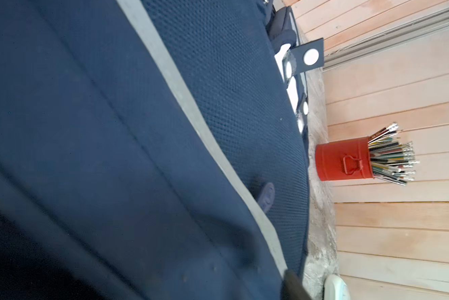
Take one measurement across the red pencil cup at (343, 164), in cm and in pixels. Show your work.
Actual span ≈ 8.5 cm
Opposite edges: (341, 141), (345, 179)
Apparent span = √((345 − 341)² + (179 − 141)²) = 38 px
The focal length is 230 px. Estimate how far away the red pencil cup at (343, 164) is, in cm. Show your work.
Depth = focal length × actual span ÷ apparent span = 230 × 8.5 ÷ 38 = 51.4 cm
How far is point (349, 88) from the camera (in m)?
0.743
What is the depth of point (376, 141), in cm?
51.4
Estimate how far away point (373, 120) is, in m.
0.695
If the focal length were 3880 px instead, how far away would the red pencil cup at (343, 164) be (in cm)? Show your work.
Depth = focal length × actual span ÷ apparent span = 3880 × 8.5 ÷ 38 = 867.9 cm
